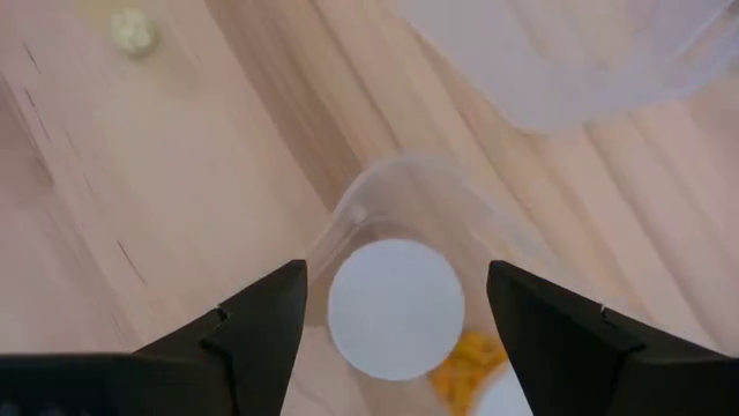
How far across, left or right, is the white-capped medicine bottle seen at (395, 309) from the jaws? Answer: That's 0.2 cm to the left.
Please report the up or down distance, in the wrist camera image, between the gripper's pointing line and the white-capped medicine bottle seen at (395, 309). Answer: 1.5 cm down in the tool frame.
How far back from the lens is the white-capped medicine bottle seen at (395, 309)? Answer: Depth: 11.9 cm.
